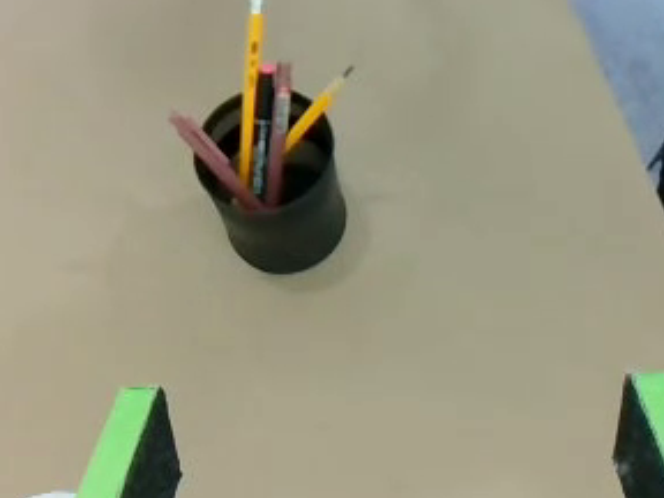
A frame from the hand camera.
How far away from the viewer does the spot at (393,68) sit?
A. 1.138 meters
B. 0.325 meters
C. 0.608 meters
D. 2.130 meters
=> C.
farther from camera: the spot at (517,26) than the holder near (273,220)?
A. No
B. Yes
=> B.
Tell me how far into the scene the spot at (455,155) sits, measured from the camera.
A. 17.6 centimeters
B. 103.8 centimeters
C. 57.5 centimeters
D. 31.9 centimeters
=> C.
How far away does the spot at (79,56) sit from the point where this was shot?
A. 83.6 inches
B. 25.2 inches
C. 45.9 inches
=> B.
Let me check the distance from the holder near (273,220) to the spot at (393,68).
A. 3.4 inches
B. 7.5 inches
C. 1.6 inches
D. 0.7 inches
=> B.
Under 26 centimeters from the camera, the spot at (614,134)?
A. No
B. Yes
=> A.
